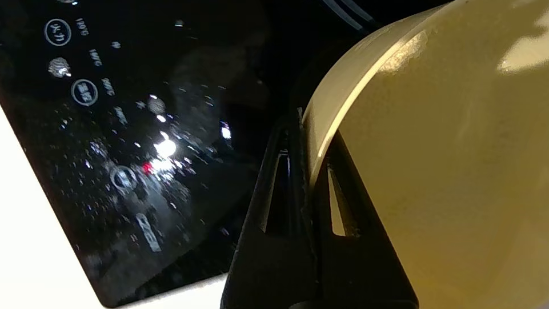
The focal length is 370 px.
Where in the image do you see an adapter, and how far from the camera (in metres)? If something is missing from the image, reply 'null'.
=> null
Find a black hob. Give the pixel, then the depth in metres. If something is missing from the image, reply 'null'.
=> (127, 73), 0.191 m
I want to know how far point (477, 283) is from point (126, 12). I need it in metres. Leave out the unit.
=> 0.215
